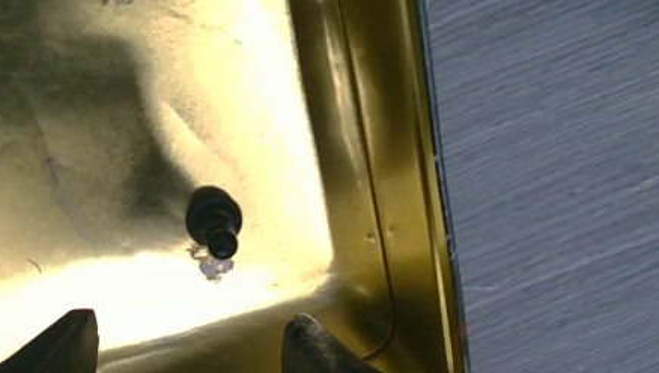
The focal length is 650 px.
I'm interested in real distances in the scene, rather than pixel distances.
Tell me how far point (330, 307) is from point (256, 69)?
0.247ft

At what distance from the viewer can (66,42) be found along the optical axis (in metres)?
0.155

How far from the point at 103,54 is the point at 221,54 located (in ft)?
0.099

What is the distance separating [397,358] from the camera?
7.92 inches

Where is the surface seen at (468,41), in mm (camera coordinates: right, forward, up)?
(36, 192, 39)

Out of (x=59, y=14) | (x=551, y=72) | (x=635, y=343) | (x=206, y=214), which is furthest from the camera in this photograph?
(x=635, y=343)

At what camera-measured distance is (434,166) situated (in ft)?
0.456

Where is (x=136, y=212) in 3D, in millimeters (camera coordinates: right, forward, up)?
(-53, 173, -7)

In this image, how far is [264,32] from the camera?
0.170 meters

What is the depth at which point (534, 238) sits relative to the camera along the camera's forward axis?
21.9 cm

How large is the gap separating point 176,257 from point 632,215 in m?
0.145

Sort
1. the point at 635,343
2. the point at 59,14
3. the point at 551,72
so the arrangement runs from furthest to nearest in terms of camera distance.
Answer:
1. the point at 635,343
2. the point at 551,72
3. the point at 59,14

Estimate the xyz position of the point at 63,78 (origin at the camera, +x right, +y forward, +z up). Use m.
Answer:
(-0.067, 0.157, 0.028)

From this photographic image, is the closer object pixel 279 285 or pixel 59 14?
pixel 59 14

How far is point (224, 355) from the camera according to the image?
195mm

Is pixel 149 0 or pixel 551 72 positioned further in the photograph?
pixel 551 72

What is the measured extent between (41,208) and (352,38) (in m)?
0.093

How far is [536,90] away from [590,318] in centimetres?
8.4

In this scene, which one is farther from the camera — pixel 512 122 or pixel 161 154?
pixel 512 122

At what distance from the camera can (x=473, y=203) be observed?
0.209m

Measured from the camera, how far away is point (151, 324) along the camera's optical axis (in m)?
0.185

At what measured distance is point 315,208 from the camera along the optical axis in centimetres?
18.9

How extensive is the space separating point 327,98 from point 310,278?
5.3 cm
